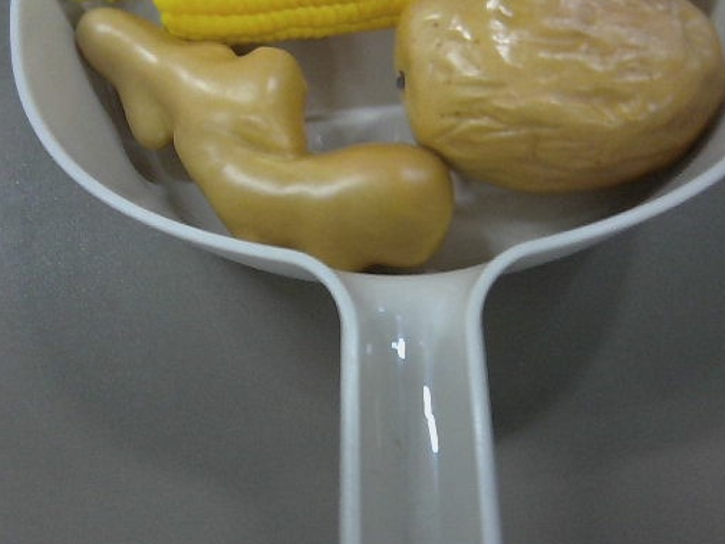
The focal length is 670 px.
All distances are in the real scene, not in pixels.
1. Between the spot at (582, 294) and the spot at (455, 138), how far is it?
about 78 millimetres
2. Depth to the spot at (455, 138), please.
about 179 millimetres
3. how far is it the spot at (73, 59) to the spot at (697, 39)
about 174 millimetres
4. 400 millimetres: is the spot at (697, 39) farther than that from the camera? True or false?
false
